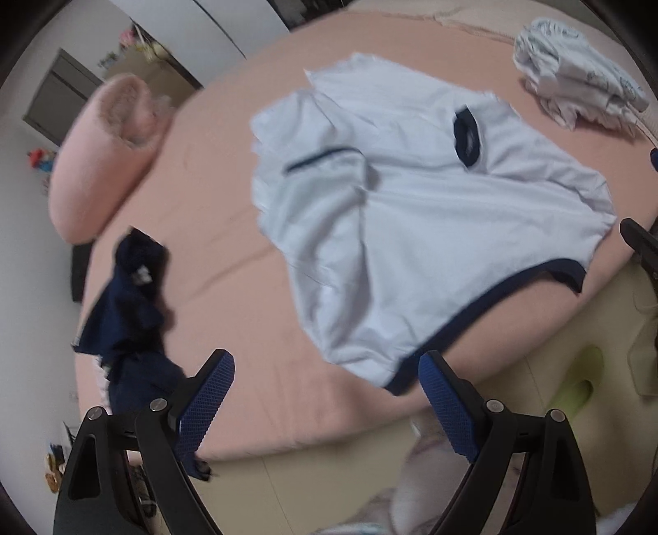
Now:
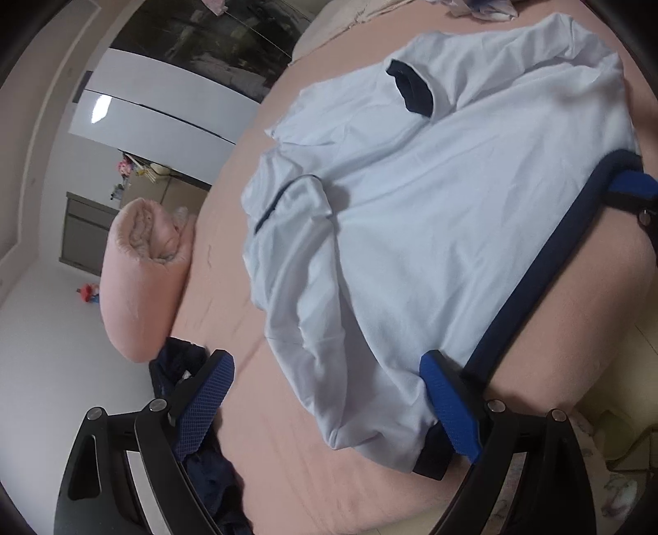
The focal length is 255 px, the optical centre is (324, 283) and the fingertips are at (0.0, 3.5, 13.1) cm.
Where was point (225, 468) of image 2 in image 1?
[171, 373]
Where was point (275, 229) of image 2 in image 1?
[316, 179]
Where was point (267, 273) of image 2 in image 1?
[293, 210]
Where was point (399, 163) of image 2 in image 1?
[430, 182]
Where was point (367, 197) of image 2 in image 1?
[396, 191]
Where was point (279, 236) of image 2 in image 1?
[317, 187]
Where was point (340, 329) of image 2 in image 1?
[356, 278]
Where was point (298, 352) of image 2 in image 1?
[311, 285]
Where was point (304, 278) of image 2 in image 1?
[327, 229]
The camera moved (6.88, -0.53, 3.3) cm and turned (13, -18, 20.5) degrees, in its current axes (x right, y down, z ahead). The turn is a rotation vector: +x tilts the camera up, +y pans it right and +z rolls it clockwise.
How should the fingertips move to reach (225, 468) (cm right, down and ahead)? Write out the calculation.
Match in image 1: (171, 373)
Lens distortion: too large to triangulate
Depth by eye ~ 21.6 cm
Right of the camera ~ -11.2 cm
Down from the camera ~ 20.9 cm
From the fingertips = (right, down, depth) - fingertips = (-11.2, 20.9, 21.6) - (0.0, 3.5, 13.1) = (-11.2, 17.4, 8.5) cm
If I closed now, would that point be between the fingertips? no
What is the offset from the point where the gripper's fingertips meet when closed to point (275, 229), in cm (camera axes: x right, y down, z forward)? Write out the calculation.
Match in image 1: (316, 179)
Lens distortion: small
Without the rotation = (316, 179) rotated by (-13, 18, -20.5) degrees = (369, 235)
Disparity in x = 369 - 275 = 94 px
Pixels from centre = 369 - 324 = 45 px
Depth = (focal length * move right - pixels from centre * move ahead) / disparity = (255 * 6.88 - 45 * 3.3) / 94 = (1754.4 - 148.5) / 94 = 1605.9 / 94 = 17.1 cm
Right of the camera ~ -3.4 cm
Down from the camera ~ -3.7 cm
From the fingertips = (right, down, depth) - fingertips = (-3.4, -3.7, 17.1) - (0.0, 3.5, 13.1) = (-3.4, -7.2, 4.0) cm
If I closed now, would that point be between the fingertips? no
